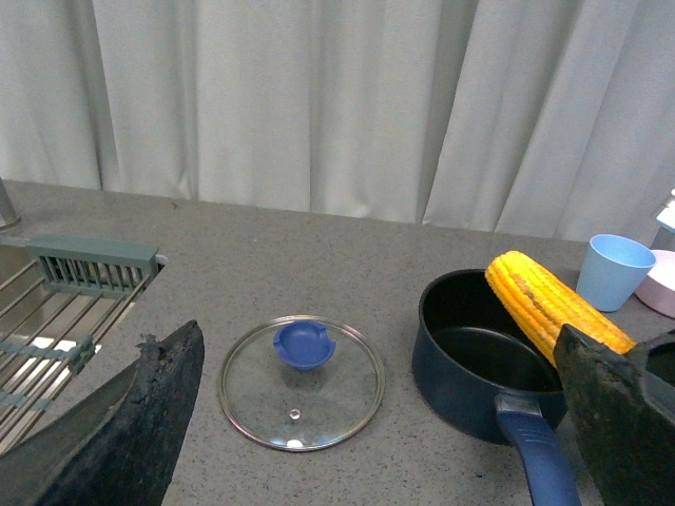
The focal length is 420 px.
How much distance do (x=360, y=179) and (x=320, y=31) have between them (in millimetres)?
230

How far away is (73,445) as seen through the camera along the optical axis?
6.1cm

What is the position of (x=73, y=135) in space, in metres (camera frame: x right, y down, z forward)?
(-0.456, -0.215, 0.721)

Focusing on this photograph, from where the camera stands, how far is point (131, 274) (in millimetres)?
626

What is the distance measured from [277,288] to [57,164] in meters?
0.518

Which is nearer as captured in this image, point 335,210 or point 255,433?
point 255,433

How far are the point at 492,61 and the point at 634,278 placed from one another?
0.335 metres

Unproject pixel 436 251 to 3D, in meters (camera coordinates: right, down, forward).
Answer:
(0.155, -0.013, 0.661)

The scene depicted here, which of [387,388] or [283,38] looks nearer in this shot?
[387,388]

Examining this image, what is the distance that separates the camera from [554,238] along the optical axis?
0.716 meters

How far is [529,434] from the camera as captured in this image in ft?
0.970

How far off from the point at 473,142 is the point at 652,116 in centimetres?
25.1

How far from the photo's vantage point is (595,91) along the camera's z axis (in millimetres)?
572

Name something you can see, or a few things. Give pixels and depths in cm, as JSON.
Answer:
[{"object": "lid", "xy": [303, 383], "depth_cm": 43.1}, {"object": "light blue cup", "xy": [614, 272], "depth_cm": 52.0}, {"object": "metal rack", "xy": [53, 317], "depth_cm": 60.1}]

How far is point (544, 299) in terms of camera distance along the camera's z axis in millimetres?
304

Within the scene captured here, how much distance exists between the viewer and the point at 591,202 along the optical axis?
68.3 centimetres

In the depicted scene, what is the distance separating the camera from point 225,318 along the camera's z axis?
507mm
